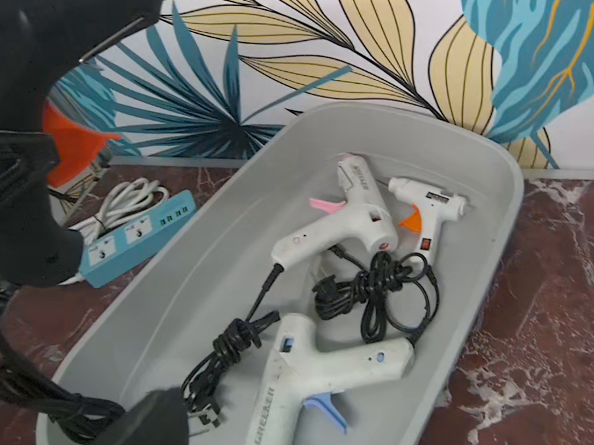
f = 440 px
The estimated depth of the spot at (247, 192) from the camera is 58.5 cm.
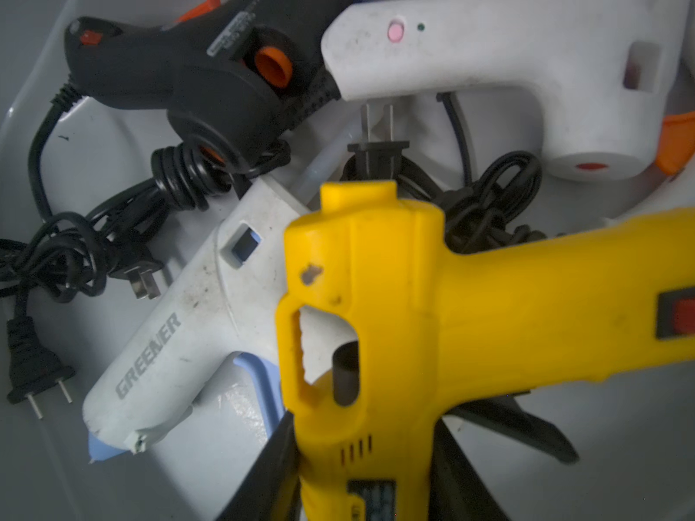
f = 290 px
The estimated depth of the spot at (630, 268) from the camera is 6.1 cm.
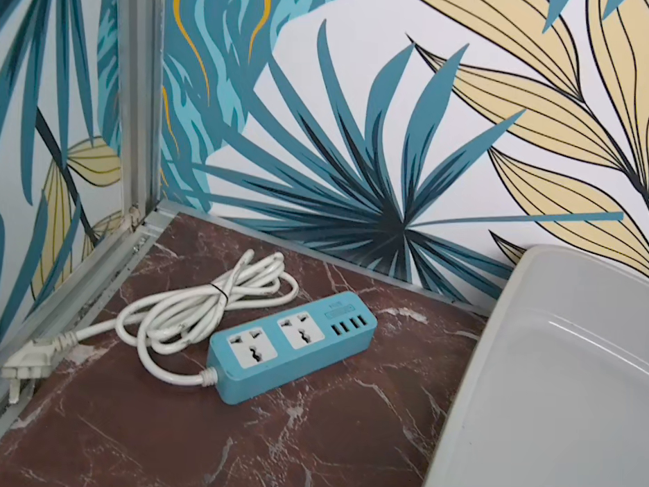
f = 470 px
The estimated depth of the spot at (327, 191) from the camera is 54.1 cm.
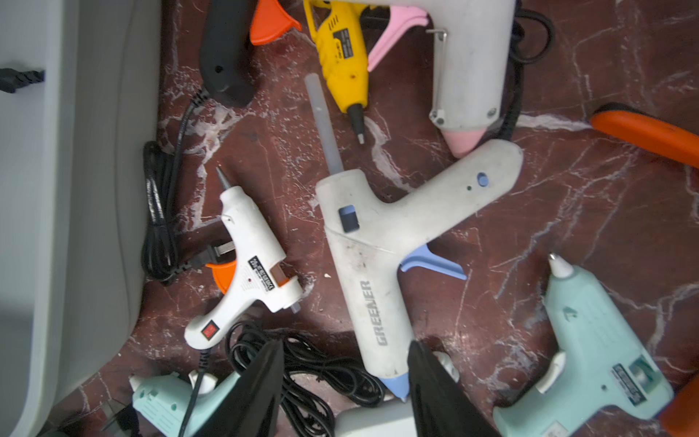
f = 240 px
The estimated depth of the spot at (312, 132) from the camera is 21.5 cm.
